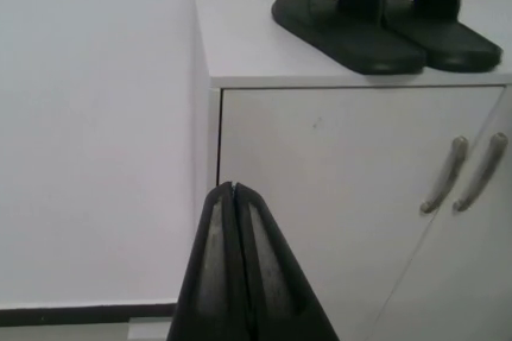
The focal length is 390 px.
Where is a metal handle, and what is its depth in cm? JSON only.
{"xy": [449, 174], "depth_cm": 34.9}
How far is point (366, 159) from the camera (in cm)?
34.6
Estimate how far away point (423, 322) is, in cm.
52.8
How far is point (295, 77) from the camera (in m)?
0.29
